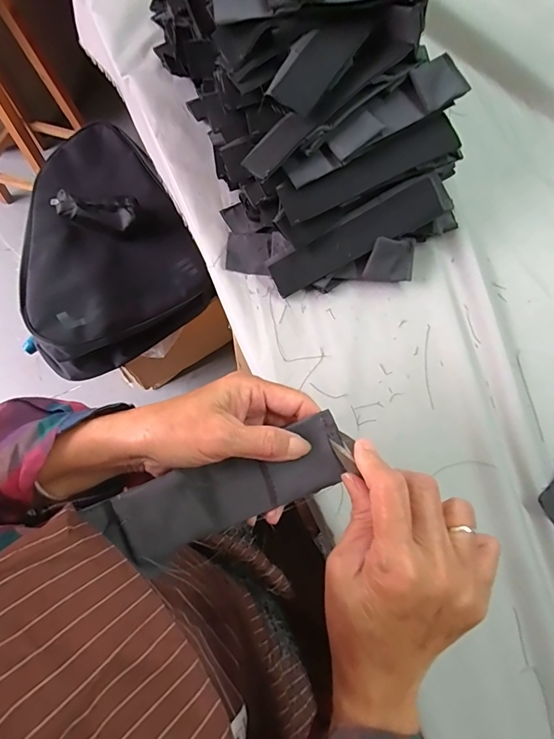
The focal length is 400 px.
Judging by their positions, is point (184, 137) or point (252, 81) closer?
point (252, 81)

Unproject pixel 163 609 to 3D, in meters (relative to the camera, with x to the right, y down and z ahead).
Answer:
(-0.066, 0.139, 0.231)

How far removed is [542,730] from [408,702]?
0.20 m

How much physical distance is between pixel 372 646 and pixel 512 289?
396 mm

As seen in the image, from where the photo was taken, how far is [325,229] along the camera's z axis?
412 millimetres

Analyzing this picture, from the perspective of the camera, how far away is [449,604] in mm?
201

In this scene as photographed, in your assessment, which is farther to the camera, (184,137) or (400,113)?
(184,137)

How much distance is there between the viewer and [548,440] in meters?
0.38

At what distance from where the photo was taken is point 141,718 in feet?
0.62

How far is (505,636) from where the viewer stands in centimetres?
33.1

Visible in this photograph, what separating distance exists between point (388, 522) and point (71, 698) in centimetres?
15.9

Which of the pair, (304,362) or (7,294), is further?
(7,294)

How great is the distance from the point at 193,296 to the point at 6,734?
2.521 feet

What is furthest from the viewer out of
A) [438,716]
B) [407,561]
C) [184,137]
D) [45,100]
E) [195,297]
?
[45,100]

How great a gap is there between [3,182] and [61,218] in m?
0.70

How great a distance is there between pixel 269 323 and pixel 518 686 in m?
0.38

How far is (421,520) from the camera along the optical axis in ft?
0.70

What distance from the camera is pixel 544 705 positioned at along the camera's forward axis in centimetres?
31.5

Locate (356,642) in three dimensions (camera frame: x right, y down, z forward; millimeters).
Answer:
(41, 140, 205)

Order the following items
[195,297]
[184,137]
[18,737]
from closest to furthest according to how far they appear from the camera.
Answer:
1. [18,737]
2. [184,137]
3. [195,297]

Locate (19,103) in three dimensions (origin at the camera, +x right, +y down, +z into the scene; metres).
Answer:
(-0.822, -0.846, 1.274)

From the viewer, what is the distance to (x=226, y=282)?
1.449ft

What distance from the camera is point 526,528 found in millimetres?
351
